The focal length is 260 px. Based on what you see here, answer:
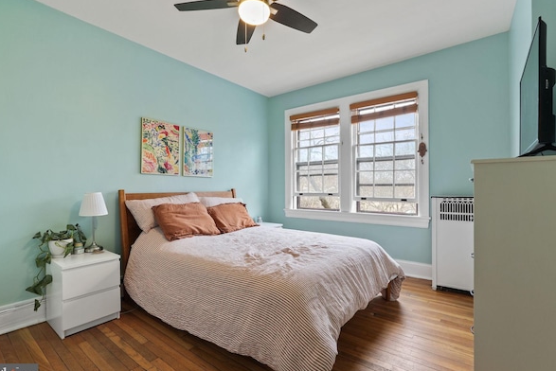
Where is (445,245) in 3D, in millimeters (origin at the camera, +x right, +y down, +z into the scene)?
(1840, 659, 2929)

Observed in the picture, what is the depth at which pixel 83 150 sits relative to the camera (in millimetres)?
2556

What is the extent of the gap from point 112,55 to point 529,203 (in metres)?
3.51

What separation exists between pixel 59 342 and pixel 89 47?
2.61 metres

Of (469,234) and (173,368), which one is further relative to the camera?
(469,234)

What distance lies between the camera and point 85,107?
101 inches

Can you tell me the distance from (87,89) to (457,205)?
399cm

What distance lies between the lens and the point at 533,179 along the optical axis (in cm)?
102

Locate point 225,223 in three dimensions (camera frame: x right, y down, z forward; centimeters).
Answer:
(-60, 44, 305)

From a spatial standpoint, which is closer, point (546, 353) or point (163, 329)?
point (546, 353)

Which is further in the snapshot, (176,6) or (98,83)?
(98,83)

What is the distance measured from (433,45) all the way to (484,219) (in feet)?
9.09

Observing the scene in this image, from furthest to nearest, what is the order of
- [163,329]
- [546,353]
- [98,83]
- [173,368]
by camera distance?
[98,83], [163,329], [173,368], [546,353]

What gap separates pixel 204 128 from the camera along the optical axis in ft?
12.0

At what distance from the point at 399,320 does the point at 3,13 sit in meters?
4.15

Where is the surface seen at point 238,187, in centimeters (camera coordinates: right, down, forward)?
(-63, 4, 419)

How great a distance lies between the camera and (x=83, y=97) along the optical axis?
2553mm

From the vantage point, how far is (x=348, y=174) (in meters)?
3.85

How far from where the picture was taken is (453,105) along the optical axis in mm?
3082

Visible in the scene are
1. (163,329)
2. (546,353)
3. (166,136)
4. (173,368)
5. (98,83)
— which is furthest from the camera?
(166,136)

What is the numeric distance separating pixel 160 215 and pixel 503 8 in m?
3.78

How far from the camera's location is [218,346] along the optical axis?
6.32 feet

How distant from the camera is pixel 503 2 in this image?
91.2 inches
